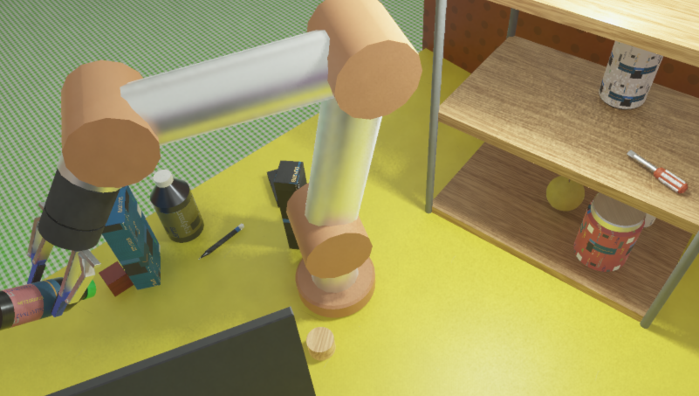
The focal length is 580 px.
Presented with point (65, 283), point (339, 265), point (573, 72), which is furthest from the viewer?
point (573, 72)

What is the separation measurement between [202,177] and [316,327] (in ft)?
5.465

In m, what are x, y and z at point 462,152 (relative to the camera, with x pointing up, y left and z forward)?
(0.091, -0.228, 1.166)

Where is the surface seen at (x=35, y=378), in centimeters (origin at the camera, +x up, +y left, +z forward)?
(-28.3, 49.4, 90.4)

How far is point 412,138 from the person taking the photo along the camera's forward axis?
1203mm

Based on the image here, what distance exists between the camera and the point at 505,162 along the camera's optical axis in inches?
43.98

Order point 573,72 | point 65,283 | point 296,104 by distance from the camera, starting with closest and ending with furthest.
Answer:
1. point 296,104
2. point 65,283
3. point 573,72

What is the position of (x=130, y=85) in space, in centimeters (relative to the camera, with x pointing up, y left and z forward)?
(12.5, 24.4, 64.3)

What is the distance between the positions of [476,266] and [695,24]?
0.499m

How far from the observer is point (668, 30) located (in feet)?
2.018

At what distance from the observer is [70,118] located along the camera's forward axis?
2.018 ft

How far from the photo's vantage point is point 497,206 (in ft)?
3.433

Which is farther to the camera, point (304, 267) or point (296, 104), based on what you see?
point (304, 267)

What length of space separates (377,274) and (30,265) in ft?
5.822

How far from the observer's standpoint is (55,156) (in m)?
2.613

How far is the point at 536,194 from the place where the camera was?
105.9cm

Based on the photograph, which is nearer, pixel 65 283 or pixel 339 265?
pixel 65 283

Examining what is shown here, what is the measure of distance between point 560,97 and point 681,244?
33.5cm

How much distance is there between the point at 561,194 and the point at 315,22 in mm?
557

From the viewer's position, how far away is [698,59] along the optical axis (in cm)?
59.5

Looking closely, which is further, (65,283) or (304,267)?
(304,267)

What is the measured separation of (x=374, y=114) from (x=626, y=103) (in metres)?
0.427

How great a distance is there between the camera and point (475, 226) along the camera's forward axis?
1020 millimetres
